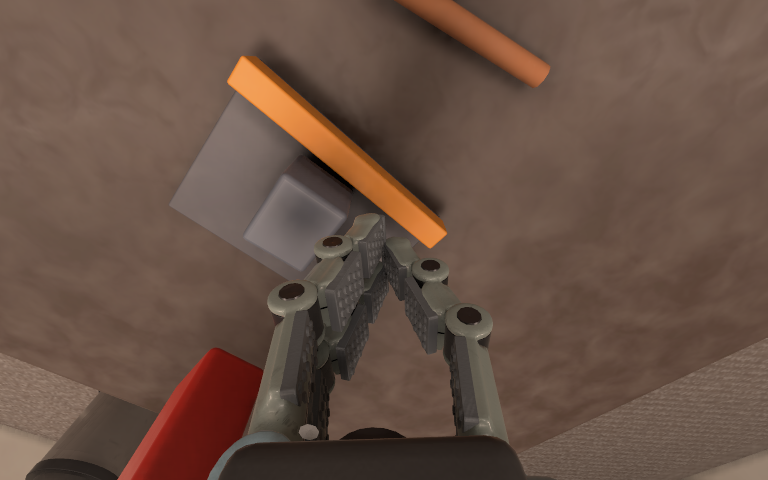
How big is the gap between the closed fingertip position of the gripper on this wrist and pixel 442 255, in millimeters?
155

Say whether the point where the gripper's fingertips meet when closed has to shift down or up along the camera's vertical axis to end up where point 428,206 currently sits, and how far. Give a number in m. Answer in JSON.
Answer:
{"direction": "up", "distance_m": 0.039}

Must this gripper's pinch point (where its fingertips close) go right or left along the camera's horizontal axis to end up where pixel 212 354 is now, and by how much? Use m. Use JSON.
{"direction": "left", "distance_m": 0.064}

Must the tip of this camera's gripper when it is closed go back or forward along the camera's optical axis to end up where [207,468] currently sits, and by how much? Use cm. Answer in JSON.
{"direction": "back", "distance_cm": 5.6}

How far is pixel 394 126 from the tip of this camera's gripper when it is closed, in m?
0.129

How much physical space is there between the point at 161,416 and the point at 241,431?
0.030 metres

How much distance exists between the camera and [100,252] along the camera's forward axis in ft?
0.937

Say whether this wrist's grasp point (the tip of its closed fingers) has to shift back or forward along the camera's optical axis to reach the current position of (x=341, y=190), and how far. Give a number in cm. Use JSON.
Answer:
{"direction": "forward", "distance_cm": 8.0}

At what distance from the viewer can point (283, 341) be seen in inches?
3.04

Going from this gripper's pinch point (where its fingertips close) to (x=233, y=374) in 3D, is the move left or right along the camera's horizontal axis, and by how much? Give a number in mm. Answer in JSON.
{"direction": "left", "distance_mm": 56}

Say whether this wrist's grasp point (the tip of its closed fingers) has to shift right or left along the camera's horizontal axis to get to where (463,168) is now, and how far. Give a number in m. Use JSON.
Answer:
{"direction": "right", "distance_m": 0.064}

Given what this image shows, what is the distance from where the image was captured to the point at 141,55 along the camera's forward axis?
207mm

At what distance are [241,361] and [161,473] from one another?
4.0 centimetres

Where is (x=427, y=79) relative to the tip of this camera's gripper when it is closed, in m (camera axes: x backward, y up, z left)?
(-0.070, 0.124, -0.031)

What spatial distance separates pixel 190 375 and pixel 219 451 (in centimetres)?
3.1

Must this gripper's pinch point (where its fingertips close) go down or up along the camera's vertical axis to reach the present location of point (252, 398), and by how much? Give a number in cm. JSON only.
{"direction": "down", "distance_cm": 4.8}

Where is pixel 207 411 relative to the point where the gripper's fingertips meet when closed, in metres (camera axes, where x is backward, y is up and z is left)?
(0.047, -0.046, 0.058)

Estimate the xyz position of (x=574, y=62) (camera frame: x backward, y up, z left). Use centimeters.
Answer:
(-21.1, 12.3, -13.2)

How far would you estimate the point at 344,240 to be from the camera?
0.118 meters

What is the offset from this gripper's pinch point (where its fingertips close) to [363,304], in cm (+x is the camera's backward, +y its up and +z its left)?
(0.9, -1.9, 0.9)
